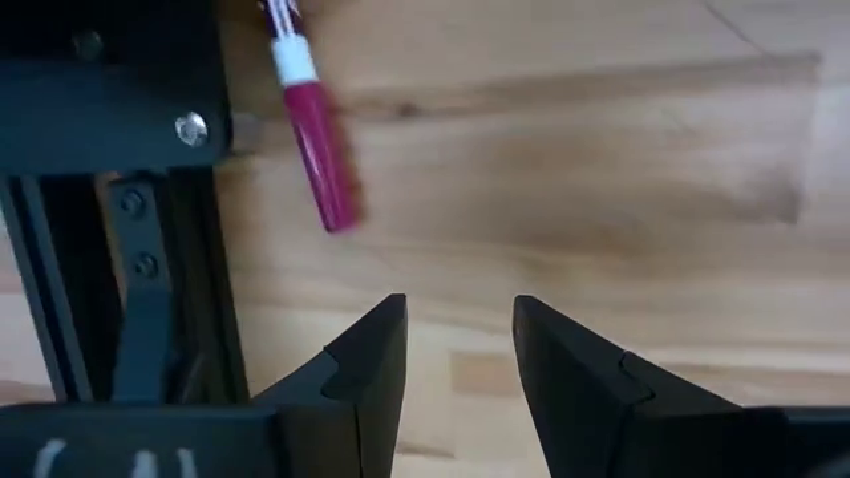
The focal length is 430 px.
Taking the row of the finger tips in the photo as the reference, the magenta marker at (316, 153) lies above it.
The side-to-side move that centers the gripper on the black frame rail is 0.100 metres left.
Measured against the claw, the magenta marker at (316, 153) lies left.
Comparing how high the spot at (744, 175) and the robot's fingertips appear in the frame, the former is higher.
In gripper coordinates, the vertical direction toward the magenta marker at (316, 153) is up.
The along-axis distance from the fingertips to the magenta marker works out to 0.036 metres.
